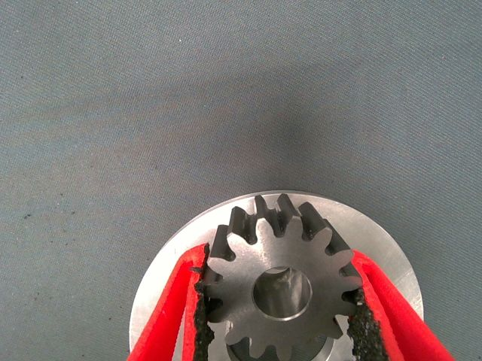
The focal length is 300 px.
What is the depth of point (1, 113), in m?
0.122
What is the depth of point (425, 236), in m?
0.145
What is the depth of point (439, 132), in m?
0.137
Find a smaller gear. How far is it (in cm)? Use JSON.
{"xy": [279, 289], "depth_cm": 8.3}
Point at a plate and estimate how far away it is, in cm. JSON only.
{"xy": [372, 237], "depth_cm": 13.8}
